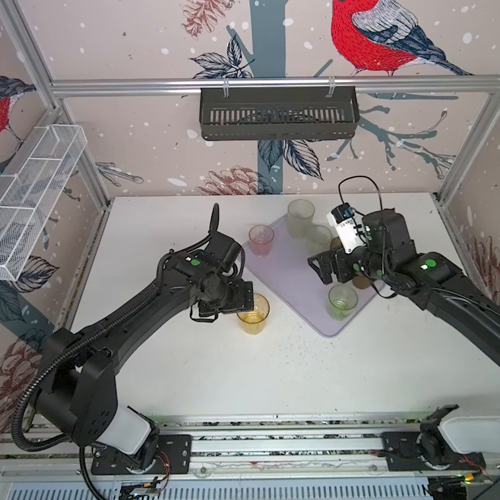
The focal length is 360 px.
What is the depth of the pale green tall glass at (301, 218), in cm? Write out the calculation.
True size: about 12.8 cm
Edges: (301, 198), (301, 239)
Size in the image = 239 - 198 = 41 px
Depth = focal length * true size / size in the image = 360 * 12.8 / 41 = 112.4 cm
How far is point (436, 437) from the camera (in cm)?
65.2
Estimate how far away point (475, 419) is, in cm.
57.5
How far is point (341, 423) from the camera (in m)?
0.808
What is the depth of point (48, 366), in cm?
43.9
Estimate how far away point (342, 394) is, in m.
0.825
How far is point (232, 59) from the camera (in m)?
0.922
